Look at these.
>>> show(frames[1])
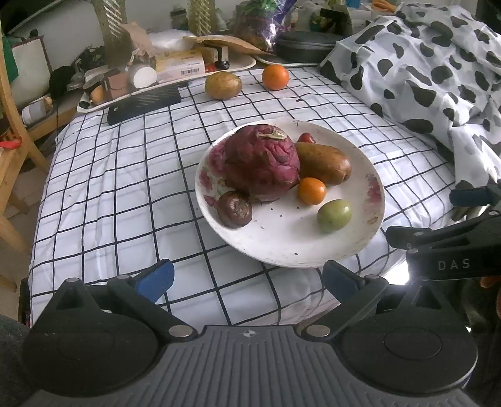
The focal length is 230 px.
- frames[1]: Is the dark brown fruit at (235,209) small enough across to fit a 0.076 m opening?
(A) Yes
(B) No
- A
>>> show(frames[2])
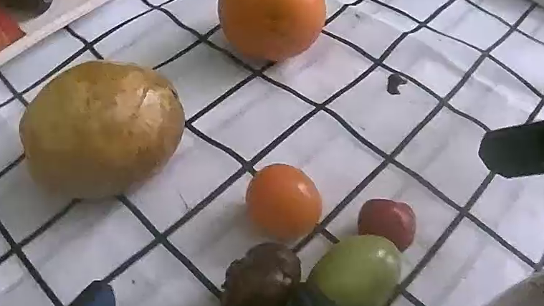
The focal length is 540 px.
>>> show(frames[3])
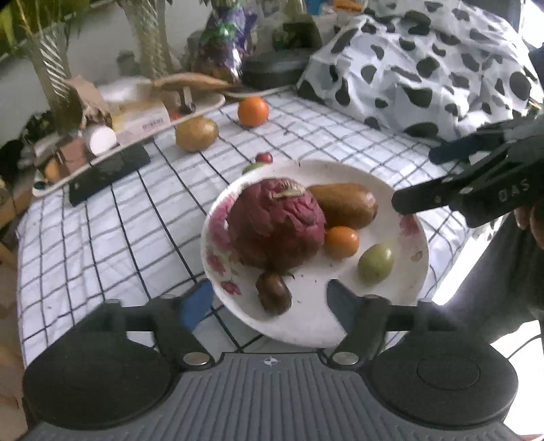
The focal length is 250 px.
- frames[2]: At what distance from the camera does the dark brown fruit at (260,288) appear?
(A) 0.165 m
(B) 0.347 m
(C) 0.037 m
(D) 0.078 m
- A
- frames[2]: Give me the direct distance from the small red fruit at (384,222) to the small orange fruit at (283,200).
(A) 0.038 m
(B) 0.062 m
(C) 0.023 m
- A
